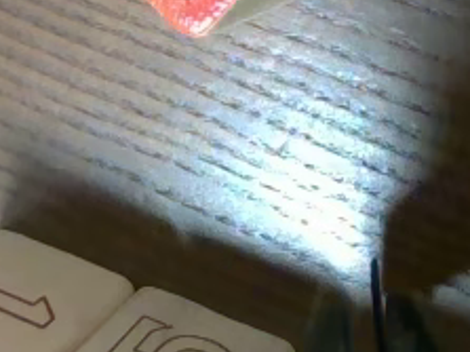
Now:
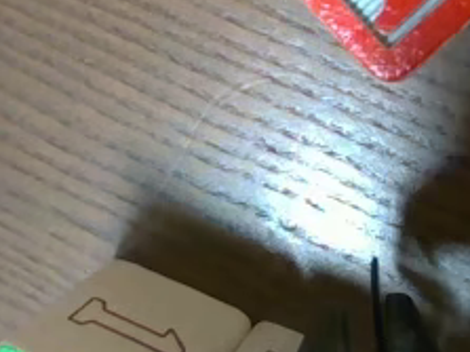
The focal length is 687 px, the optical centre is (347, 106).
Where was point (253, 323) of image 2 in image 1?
[136, 289]
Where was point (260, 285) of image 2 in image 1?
[140, 250]
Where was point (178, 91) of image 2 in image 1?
[44, 56]
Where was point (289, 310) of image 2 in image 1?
[171, 274]
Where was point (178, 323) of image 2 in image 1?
[52, 291]
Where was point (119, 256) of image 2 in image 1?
[2, 226]
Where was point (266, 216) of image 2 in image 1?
[140, 180]
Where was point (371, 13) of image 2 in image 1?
out of view
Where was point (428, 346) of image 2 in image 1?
on the gripper
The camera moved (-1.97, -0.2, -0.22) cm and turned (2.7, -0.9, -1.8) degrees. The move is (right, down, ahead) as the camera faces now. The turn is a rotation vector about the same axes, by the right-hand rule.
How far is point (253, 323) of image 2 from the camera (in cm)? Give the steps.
Same point in image 1: (136, 289)
Lens distortion: small
With the camera's turn undone = (136, 289) rotated by (-2.7, 0.9, 1.8) degrees = (139, 317)
Disparity in x = 139 − 253 = -114 px
Pixels from centre = 139 − 347 = -208 px
Depth = (focal length × move right − pixels from centre × move ahead) ÷ disparity = (687 × (-1.97) − (-208) × (-0.22)) ÷ (-114) = (-1353.39 − 45.76) ÷ (-114) = -1399.15 ÷ (-114) = 12.3 cm
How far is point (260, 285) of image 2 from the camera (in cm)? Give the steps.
Same point in image 1: (140, 250)
Lens distortion: small
With the camera's turn undone = (140, 250) rotated by (-2.7, 0.9, 1.8) degrees = (145, 277)
Disparity in x = 145 − 260 = -115 px
Pixels from centre = 145 − 347 = -202 px
Depth = (focal length × move right − pixels from centre × move ahead) ÷ disparity = (687 × (-1.97) − (-202) × (-0.22)) ÷ (-115) = (-1353.39 − 44.44) ÷ (-115) = -1397.83 ÷ (-115) = 12.2 cm
